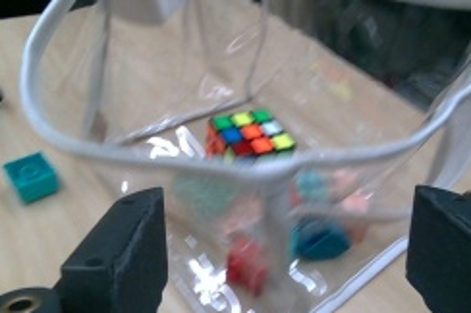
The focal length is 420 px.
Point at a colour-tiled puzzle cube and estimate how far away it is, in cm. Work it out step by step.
Position in the image: (248, 136)
Endpoints: (207, 134), (288, 134)
Apparent size = 288 - 207 = 81 px
Real size ≈ 6.8 cm
Distance from the camera = focal length × real size / apparent size = 420 × 6.8 / 81 = 35.3 cm
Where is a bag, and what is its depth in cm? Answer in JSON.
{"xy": [257, 60], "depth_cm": 45.0}
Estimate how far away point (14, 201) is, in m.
0.34
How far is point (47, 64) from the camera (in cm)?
48.4
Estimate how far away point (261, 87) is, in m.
0.49
